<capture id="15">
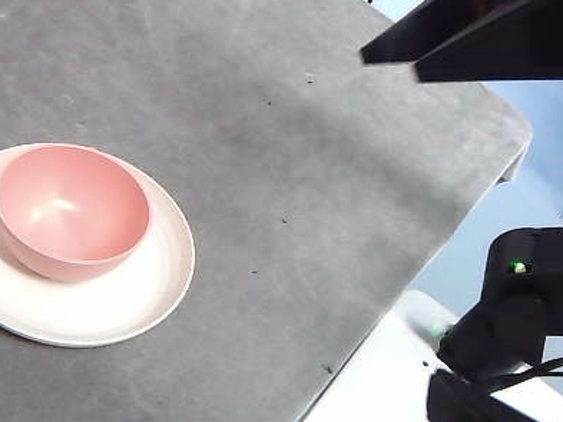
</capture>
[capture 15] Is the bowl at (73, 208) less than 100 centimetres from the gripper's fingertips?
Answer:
yes
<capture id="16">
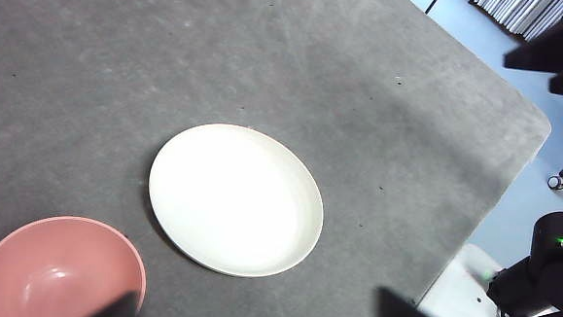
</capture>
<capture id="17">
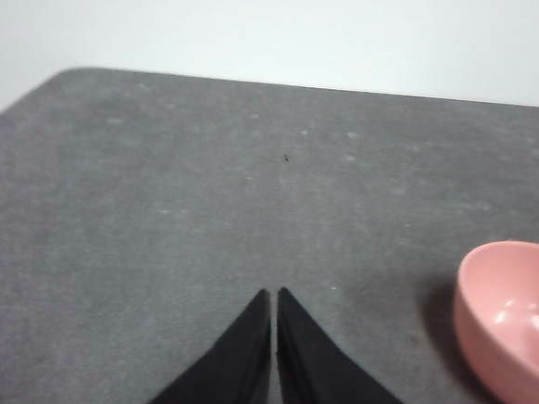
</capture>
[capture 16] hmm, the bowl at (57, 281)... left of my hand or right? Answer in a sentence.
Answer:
The lateral correction needed for the bowl at (57, 281) is to the left.
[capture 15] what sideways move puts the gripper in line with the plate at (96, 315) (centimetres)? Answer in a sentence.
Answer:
Measured sideways from the fingers, the position of the plate at (96, 315) is 7.3 centimetres left.
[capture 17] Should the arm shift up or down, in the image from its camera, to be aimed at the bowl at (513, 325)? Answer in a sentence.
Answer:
Going by the hand-eye camera, the hand must shift toward the bowl at (513, 325) down.
